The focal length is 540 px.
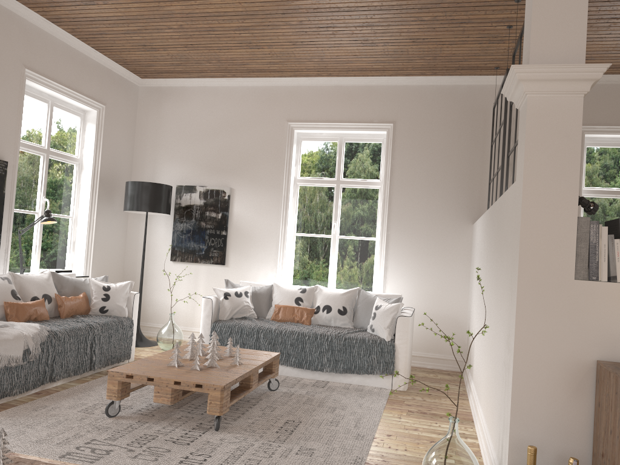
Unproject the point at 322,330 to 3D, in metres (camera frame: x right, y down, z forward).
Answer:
(0.11, 0.88, 4.86)

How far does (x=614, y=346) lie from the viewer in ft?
7.41

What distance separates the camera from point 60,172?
5.65 m

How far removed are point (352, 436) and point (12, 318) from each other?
2.62 metres

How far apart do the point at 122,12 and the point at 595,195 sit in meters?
4.91

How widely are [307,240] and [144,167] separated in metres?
2.20

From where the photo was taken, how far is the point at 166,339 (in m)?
5.55

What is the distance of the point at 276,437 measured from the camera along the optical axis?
3.21 m

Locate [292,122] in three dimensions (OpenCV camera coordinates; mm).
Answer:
(-197, -1262, 6130)

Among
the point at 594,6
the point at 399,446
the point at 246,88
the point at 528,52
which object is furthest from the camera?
the point at 246,88

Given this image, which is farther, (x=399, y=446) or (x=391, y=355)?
(x=391, y=355)

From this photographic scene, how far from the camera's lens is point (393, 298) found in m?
4.99

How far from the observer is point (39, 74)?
4980 mm

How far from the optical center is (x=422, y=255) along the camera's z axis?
573cm

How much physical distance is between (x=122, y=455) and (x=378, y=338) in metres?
2.48

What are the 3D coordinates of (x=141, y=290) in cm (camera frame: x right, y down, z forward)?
(-185, 64, 591)

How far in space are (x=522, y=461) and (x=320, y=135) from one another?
4521 mm

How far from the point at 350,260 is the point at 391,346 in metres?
1.66

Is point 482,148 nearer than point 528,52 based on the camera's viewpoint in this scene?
No

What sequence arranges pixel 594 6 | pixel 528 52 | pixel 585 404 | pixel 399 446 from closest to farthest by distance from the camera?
pixel 585 404 → pixel 528 52 → pixel 399 446 → pixel 594 6

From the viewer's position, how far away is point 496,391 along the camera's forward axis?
2.87 m

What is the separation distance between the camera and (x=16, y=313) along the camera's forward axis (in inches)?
158
